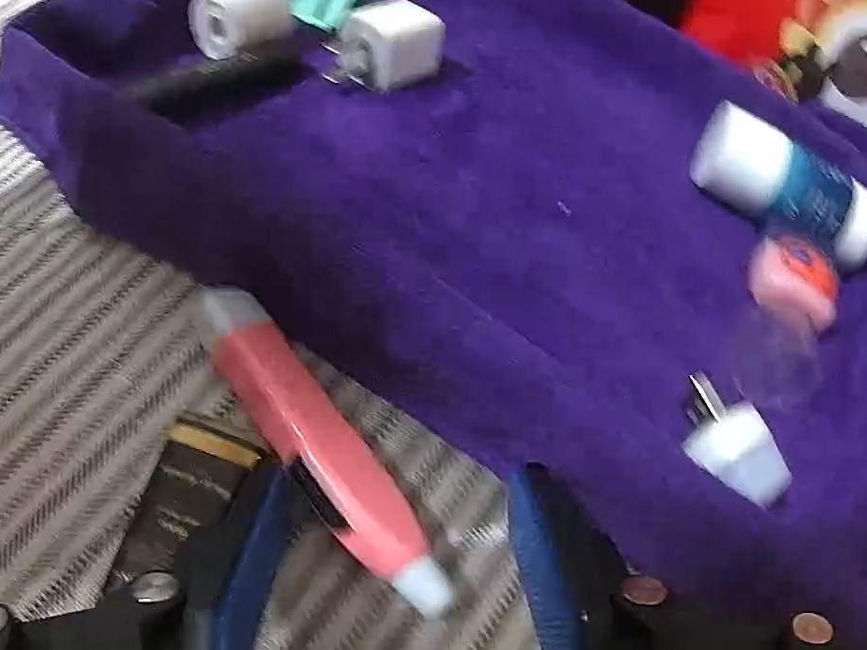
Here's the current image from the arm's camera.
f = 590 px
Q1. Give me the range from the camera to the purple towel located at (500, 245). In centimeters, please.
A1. 17.1

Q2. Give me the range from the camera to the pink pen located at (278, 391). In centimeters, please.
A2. 12.4

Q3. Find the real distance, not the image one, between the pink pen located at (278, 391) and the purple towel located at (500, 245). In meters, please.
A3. 0.083

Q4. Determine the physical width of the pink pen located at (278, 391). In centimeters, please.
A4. 1.3

